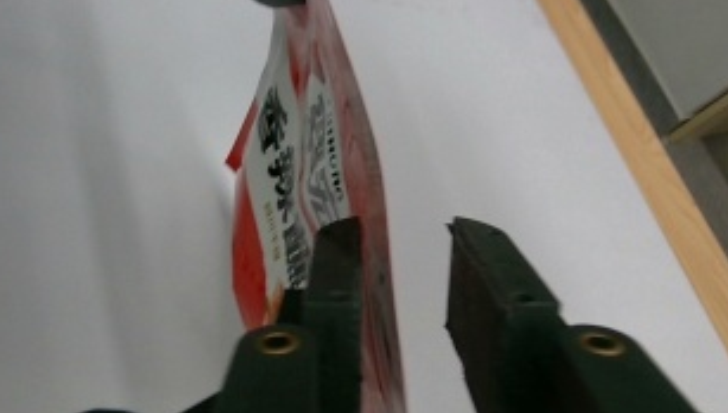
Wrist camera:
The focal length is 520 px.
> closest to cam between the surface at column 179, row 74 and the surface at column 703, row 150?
surface at column 179, row 74
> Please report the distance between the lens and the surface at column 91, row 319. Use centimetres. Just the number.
27.3
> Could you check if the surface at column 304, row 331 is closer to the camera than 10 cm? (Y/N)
Y
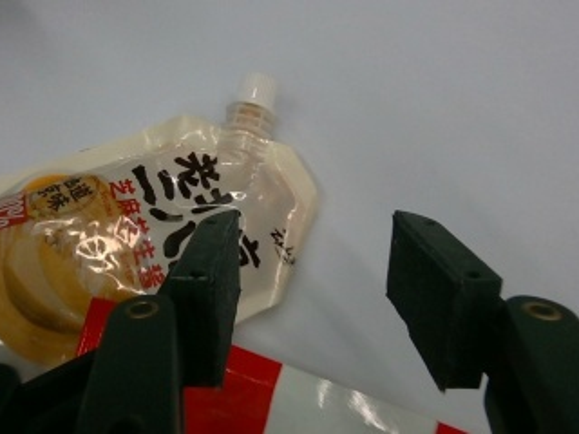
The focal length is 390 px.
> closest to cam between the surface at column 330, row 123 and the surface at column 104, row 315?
surface at column 104, row 315
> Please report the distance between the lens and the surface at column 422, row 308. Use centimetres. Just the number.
8.3
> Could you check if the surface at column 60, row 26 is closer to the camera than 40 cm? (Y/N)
Y
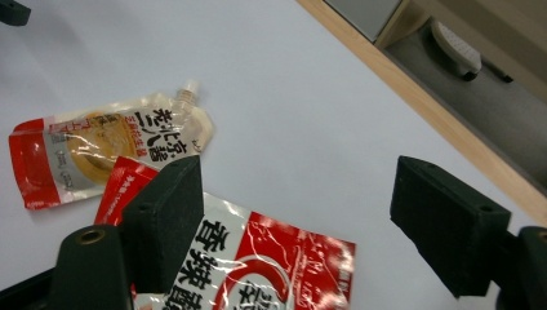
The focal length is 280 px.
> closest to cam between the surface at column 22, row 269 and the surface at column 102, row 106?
surface at column 22, row 269
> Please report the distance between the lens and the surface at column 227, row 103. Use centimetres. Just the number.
32.0
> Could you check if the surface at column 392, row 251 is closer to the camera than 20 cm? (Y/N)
N
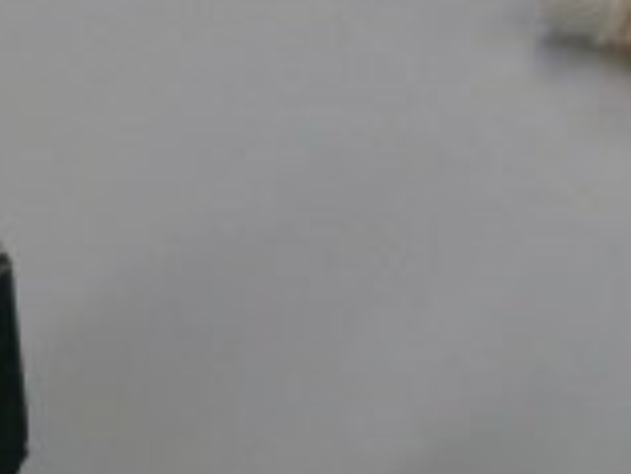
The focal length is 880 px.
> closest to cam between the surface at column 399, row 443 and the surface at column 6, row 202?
surface at column 399, row 443
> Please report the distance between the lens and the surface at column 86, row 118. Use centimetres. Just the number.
23.3
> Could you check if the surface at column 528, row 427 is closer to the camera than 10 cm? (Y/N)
N
